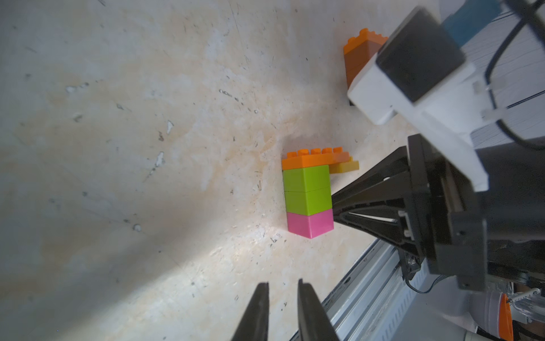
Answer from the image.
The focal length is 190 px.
### Check whether the distance from the camera to the magenta brick at (309, 223) is below 30 cm. (yes/no)
Yes

### From this vantage point, how far off is the spot at (330, 112)?
22.0 cm

### What's the distance from my viewpoint to the spot at (336, 245)?
22.8 cm

### Which of the spot at (79, 134) or the spot at (390, 287) is the shorter distance from the camera?
The spot at (79, 134)

